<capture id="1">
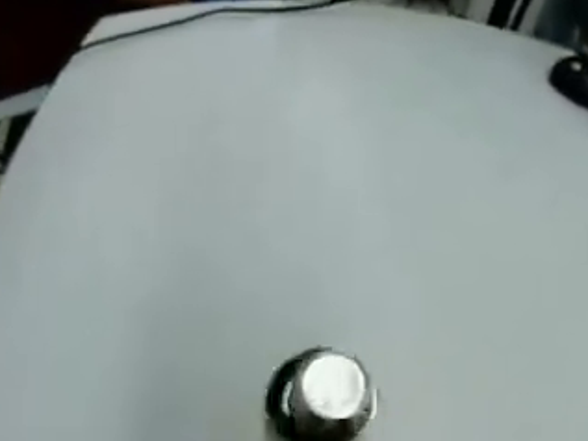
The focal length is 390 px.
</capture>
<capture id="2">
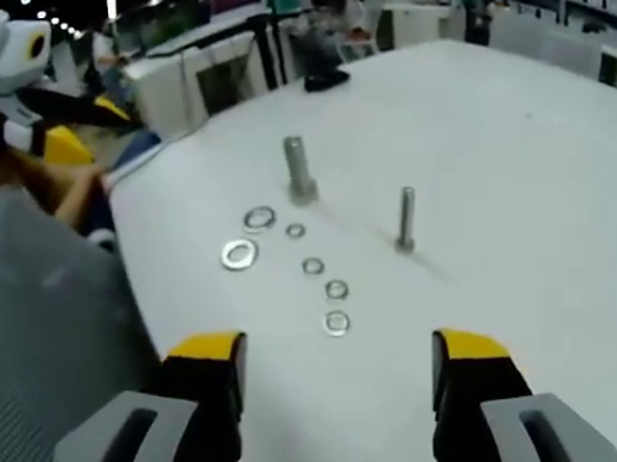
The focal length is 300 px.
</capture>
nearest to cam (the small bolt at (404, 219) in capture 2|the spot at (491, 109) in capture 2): the small bolt at (404, 219) in capture 2
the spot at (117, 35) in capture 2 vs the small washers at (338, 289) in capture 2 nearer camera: the small washers at (338, 289) in capture 2
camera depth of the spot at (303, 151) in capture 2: 10.8 inches
